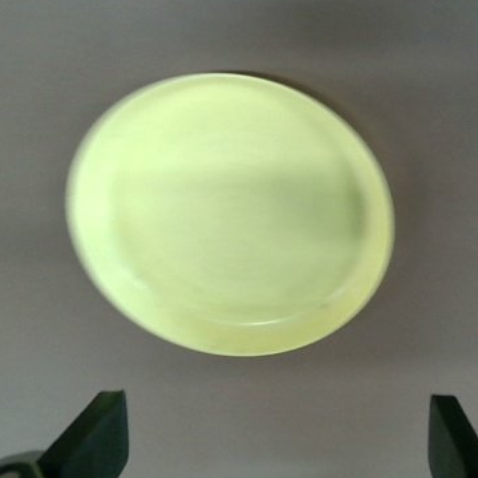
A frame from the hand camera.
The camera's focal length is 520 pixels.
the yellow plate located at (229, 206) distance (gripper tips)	6.5 inches
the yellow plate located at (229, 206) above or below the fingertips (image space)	above
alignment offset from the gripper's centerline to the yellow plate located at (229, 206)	left: 1.6 inches and up: 2.0 inches
